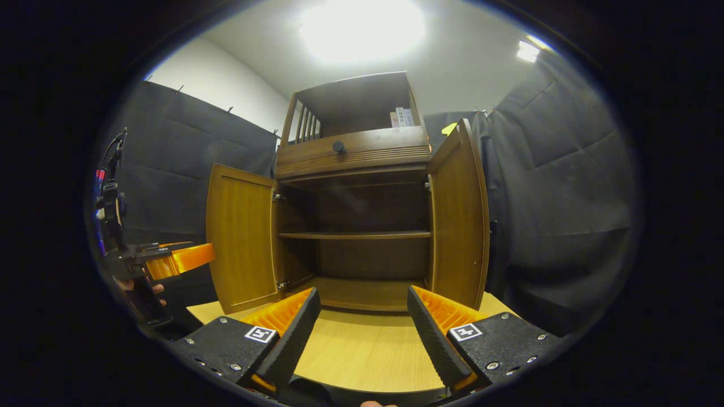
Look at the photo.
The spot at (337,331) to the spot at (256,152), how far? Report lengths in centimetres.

167.0

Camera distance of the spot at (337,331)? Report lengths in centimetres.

46.2

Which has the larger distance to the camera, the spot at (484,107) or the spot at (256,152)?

spot at (256,152)

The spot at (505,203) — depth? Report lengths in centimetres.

75.6

